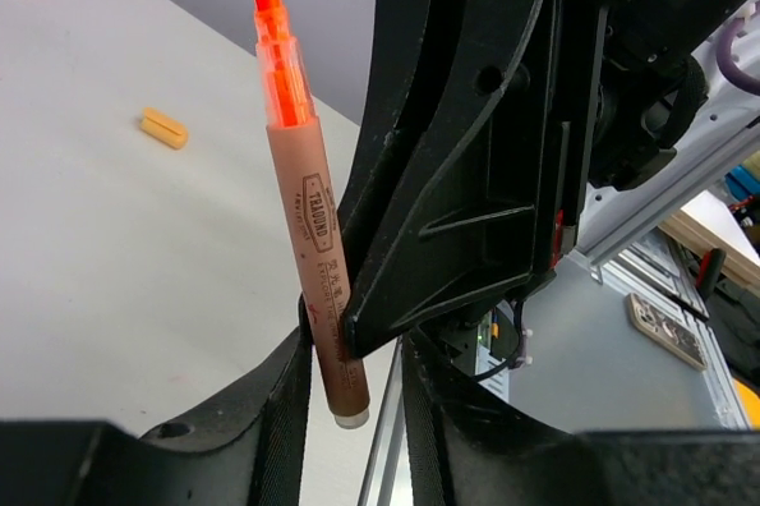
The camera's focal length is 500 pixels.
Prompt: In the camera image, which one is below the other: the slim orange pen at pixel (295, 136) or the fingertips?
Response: In the camera image, the fingertips are below the slim orange pen at pixel (295, 136).

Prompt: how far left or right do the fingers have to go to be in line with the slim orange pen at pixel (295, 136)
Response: About 1 cm left.

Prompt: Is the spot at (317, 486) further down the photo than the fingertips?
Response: Yes.

